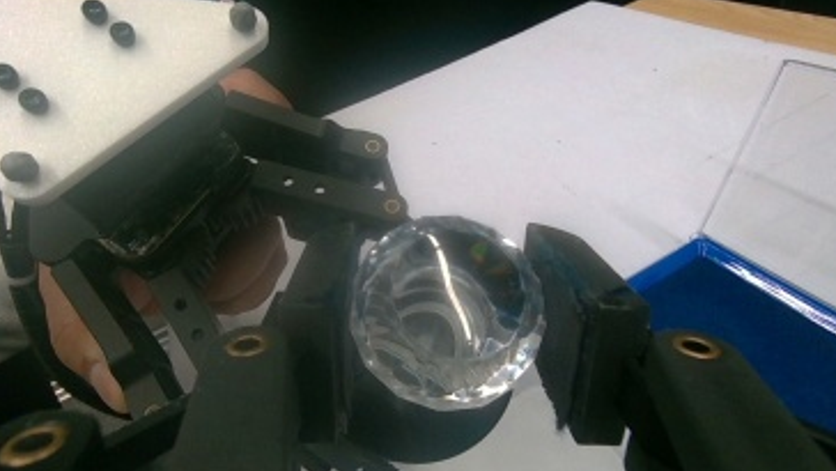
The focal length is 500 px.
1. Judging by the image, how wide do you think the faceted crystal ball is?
around 0.033 metres
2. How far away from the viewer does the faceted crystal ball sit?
around 0.090 metres
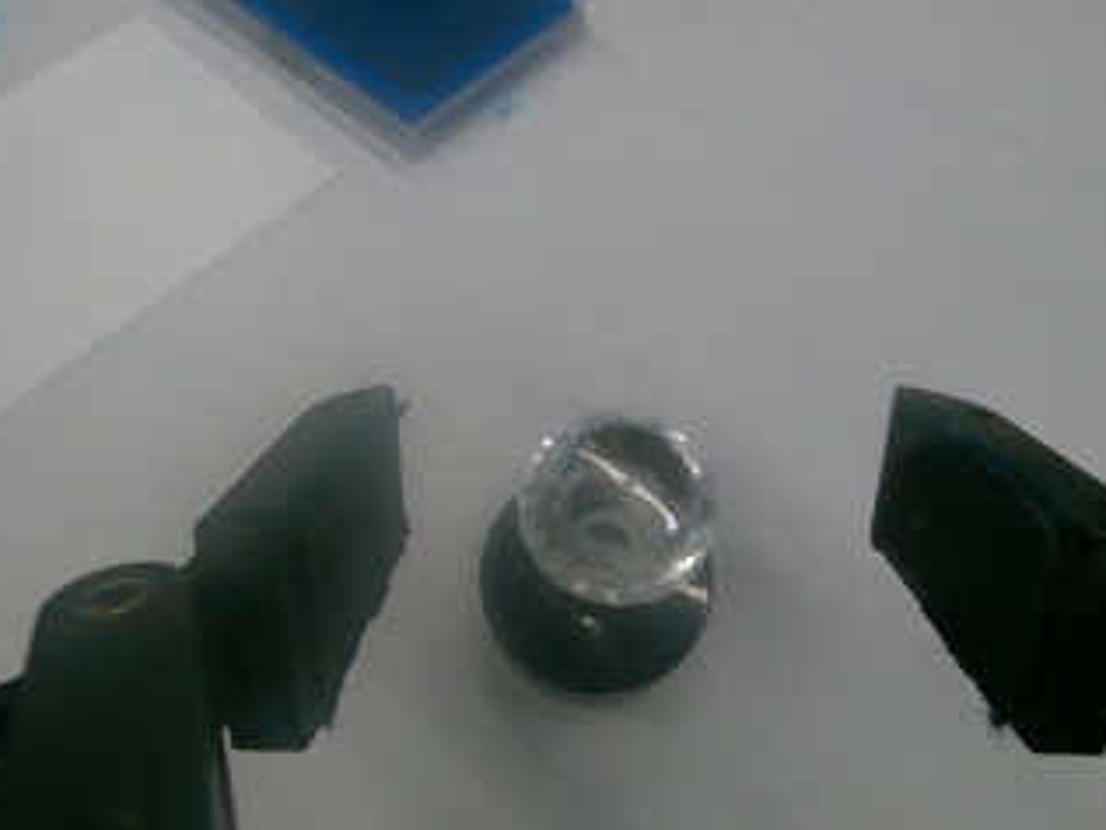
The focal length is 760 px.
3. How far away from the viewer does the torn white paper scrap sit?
around 0.229 metres
